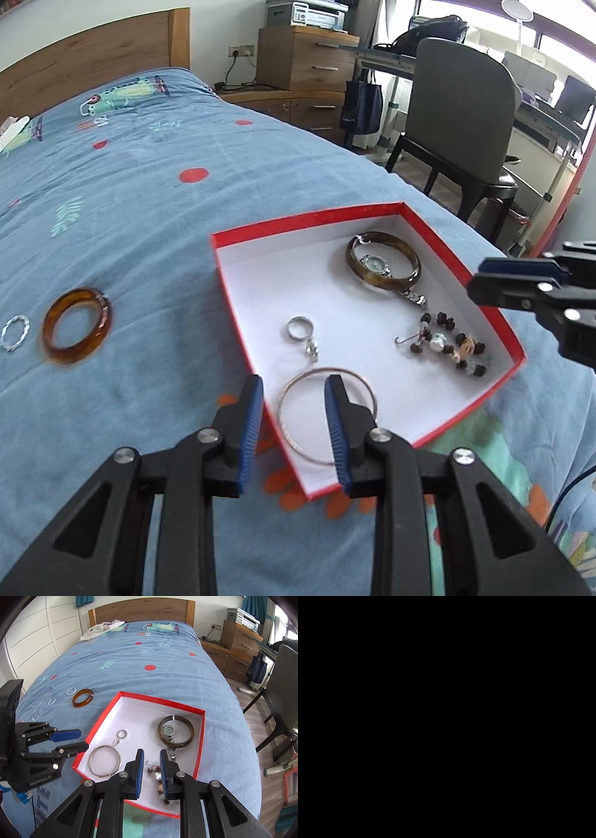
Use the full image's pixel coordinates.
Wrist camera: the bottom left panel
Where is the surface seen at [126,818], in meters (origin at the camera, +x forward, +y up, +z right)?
(0.141, -0.161, -0.042)

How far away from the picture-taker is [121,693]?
0.265 metres

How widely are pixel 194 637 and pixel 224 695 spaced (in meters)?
0.987

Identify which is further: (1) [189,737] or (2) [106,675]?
(2) [106,675]

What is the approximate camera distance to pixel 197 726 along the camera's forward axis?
232 millimetres

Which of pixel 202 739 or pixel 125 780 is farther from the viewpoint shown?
pixel 202 739

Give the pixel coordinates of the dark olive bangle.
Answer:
[176,734]

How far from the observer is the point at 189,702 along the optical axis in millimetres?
283

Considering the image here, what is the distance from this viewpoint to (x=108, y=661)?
0.460 m

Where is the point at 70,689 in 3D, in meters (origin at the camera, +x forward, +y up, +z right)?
(0.341, 0.125, -0.304)

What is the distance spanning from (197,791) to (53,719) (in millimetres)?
394

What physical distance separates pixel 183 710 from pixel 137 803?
20.3cm

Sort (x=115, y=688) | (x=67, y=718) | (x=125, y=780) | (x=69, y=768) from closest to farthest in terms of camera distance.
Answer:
(x=125, y=780)
(x=69, y=768)
(x=67, y=718)
(x=115, y=688)

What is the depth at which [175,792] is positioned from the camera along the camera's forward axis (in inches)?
2.54

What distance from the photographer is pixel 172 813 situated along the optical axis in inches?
5.64

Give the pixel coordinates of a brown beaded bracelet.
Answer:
(157, 773)

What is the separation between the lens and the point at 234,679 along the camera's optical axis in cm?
126.6

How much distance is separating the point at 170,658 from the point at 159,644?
243 mm

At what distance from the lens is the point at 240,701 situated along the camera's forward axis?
101.9 cm
